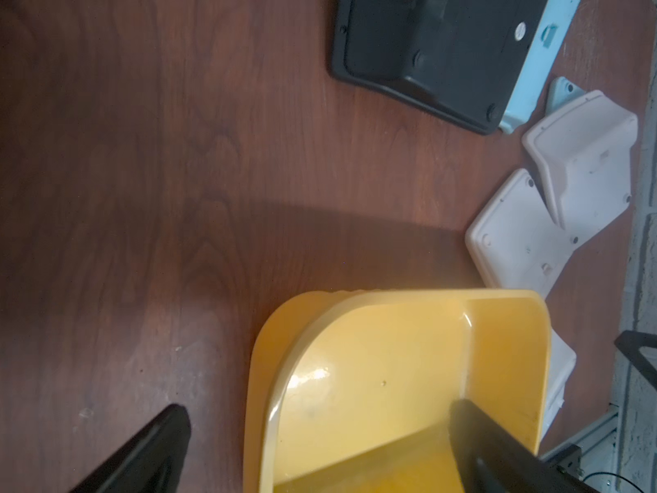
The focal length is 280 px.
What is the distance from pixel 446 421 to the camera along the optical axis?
254 millimetres

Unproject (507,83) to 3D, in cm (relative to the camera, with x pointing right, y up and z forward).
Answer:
(13.7, 11.7, 21.9)

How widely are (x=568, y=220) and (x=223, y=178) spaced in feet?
1.19

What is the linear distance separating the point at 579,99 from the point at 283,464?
450mm

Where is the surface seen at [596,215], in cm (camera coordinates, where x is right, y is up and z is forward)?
(31.1, 3.4, 32.9)

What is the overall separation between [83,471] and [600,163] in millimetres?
483

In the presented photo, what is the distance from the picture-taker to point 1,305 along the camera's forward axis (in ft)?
0.36

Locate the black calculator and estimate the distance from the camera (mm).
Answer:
(436, 55), 177 mm

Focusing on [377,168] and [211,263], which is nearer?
[211,263]

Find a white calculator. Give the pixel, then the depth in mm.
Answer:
(518,239), 283 mm

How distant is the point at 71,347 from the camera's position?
12.0 cm

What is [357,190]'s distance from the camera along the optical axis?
20.0cm

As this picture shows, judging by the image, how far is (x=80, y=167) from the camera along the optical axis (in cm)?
12.0

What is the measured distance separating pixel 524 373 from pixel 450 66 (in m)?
0.23

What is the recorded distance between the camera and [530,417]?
8.95 inches

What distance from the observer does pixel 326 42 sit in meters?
0.18

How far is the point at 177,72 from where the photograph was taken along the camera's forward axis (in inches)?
5.41

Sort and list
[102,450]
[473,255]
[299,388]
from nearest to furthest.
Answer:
[102,450] < [299,388] < [473,255]

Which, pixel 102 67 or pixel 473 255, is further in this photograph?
pixel 473 255
